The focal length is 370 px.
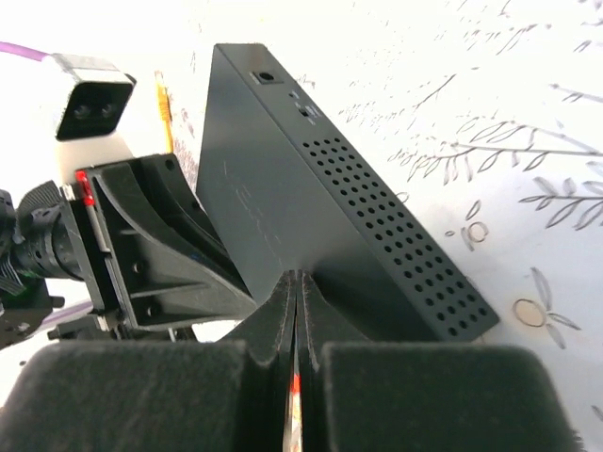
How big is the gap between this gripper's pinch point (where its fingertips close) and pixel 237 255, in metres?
0.058

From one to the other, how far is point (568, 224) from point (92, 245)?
0.742 feet

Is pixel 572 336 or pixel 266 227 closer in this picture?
pixel 572 336

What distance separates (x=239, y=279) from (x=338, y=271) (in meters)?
0.095

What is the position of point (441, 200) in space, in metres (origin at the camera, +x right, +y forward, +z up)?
(0.045, 0.119, 0.010)

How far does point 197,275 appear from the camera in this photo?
0.211m

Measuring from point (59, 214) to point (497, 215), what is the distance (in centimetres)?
25.4

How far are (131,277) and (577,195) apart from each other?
0.212 m

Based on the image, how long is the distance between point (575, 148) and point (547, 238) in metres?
0.023

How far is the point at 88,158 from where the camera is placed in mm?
219

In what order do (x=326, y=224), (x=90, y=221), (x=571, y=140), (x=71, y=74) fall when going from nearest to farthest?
(x=571, y=140) < (x=326, y=224) < (x=71, y=74) < (x=90, y=221)

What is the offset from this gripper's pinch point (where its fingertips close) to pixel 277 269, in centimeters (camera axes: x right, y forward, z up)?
(-0.9, 1.3, 0.2)

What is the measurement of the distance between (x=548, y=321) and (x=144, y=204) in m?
0.197

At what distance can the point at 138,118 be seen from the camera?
42.2 centimetres

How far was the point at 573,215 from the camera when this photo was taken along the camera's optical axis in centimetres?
8.9

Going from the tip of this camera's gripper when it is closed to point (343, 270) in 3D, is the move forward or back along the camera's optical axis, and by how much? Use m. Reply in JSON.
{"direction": "back", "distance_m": 0.023}

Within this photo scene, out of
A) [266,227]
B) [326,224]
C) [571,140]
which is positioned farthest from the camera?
[266,227]

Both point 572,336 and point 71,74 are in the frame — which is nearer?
point 572,336

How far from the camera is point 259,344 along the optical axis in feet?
0.255

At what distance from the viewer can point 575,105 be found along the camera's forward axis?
0.083 meters

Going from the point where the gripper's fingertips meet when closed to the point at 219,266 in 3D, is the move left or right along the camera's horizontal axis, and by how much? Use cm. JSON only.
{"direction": "left", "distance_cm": 4.6}

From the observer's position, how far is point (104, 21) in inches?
17.40

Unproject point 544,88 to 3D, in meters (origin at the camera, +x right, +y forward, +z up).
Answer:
(0.058, 0.087, 0.034)

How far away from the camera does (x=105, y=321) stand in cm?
21.8

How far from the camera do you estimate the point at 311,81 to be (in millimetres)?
156

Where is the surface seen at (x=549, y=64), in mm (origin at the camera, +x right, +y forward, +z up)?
(58, 85, 39)

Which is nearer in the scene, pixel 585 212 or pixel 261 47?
pixel 585 212
